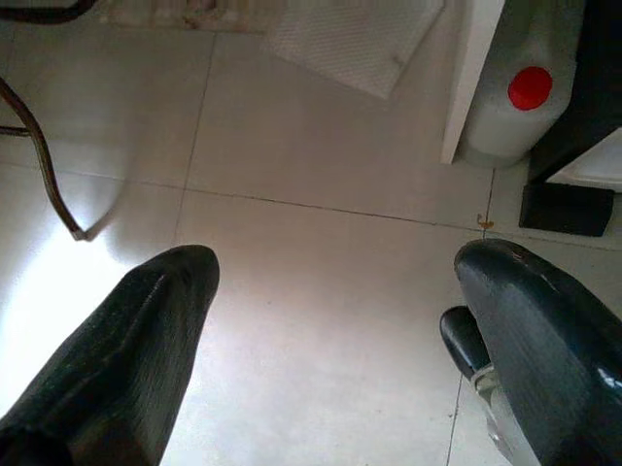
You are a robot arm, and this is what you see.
Need depth of the spot at x=128, y=198 from the camera. Measure in inches. Leave out the unit.
Answer: 29.5
Need depth of the white jug at pixel x=515, y=102 from the camera. Measure in inches. Leave out the unit.
Answer: 16.8
Need depth of the spot at x=112, y=52 from the camera. Measure in inches. Leave out the unit.
Answer: 32.7
Need depth of the spot at x=202, y=278 from the camera. Measure in inches. Leave out the unit.
Answer: 3.5
